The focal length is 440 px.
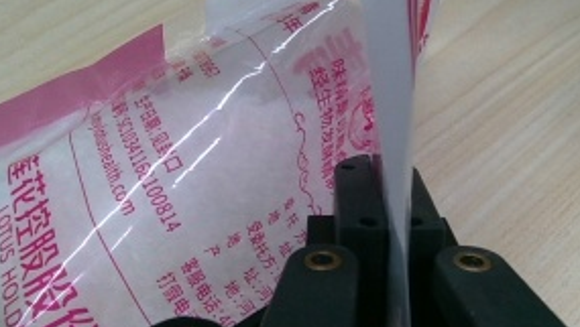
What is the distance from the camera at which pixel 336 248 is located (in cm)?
7.5

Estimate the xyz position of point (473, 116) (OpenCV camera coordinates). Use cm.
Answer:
(6.2, -1.6, 14.3)

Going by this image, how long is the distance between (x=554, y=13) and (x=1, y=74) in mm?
206

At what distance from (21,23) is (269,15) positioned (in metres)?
0.092

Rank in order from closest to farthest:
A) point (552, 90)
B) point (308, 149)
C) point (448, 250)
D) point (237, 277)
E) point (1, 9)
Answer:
1. point (448, 250)
2. point (237, 277)
3. point (308, 149)
4. point (552, 90)
5. point (1, 9)

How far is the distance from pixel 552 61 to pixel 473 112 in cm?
4.2

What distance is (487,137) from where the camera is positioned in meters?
0.139

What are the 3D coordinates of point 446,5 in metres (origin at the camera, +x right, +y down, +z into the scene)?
(0.063, -0.064, 0.175)

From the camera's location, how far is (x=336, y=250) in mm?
74

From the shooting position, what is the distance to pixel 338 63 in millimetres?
143

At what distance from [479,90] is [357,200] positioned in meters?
0.089

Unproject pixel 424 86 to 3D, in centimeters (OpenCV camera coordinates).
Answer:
(4.7, -2.7, 15.2)

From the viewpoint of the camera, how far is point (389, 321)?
0.262 ft

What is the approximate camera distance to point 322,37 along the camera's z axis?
0.486 feet

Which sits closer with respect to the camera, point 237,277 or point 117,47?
point 237,277

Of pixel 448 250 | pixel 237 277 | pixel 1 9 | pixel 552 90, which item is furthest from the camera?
pixel 1 9

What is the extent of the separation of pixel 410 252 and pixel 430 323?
0.013 metres

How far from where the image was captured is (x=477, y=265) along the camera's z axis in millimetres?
70

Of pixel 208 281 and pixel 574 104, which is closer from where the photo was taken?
pixel 208 281

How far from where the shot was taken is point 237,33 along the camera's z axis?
163 millimetres

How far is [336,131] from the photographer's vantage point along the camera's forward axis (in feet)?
0.424

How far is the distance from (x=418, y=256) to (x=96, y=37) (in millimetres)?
147

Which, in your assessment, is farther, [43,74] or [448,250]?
[43,74]
